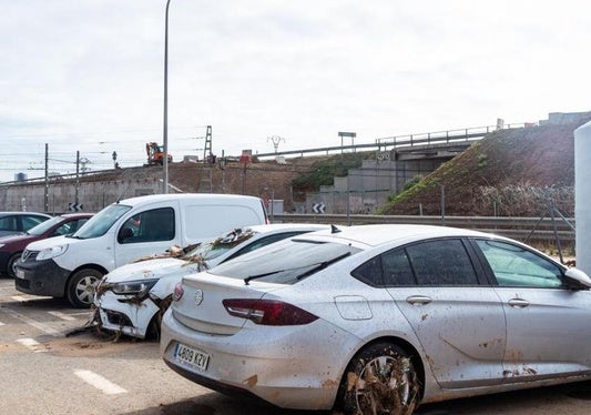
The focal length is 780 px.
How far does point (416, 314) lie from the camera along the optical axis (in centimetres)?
565

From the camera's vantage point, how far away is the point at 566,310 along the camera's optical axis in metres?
6.52

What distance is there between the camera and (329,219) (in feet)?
100

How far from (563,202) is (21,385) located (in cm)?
2983

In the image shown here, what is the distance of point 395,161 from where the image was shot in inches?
2514

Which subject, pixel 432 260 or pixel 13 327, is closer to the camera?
pixel 432 260

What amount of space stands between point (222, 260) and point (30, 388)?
2810mm

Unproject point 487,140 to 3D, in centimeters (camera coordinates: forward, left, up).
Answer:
(5238, -1290, 450)

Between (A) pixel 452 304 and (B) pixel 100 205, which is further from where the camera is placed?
(B) pixel 100 205

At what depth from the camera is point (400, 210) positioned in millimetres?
43684

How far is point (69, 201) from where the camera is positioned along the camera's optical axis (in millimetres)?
49008

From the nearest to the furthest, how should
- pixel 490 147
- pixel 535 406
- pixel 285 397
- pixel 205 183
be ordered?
pixel 285 397 → pixel 535 406 → pixel 490 147 → pixel 205 183

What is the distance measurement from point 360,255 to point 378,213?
3903cm

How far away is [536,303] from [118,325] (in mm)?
5039

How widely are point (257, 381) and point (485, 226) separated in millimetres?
21003

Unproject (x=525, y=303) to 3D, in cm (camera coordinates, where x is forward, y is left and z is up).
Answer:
(626, -186, -78)

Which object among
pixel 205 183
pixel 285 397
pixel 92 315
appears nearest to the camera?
pixel 285 397

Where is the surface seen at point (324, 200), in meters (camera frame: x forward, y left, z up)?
(50.28, -1.87, 0.46)

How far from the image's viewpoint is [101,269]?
1232cm

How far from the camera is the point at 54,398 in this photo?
6.52 m

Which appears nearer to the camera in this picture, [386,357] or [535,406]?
[386,357]

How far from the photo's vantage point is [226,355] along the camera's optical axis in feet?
17.4

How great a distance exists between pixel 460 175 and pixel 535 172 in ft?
15.1
